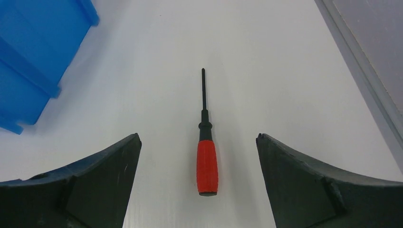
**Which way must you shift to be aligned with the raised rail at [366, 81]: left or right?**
right

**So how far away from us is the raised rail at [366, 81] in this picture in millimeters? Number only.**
279

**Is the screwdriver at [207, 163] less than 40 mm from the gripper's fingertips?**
no

